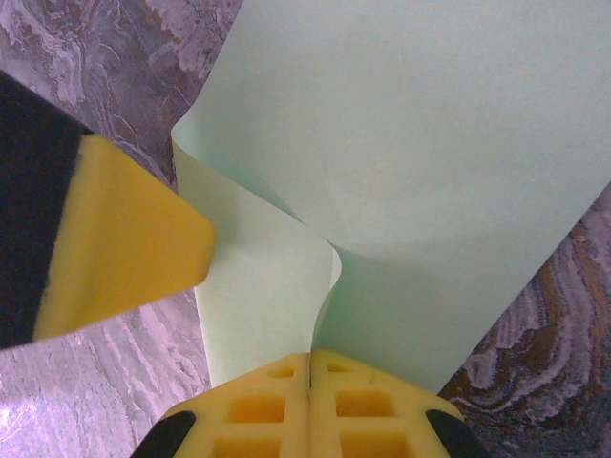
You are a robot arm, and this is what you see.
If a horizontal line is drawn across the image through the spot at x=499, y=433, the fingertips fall above it.
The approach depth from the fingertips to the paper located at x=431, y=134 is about 0.013 metres.
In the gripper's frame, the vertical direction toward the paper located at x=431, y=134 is up.
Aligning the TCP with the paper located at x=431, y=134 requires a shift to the right.
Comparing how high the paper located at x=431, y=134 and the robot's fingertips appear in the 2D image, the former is higher.
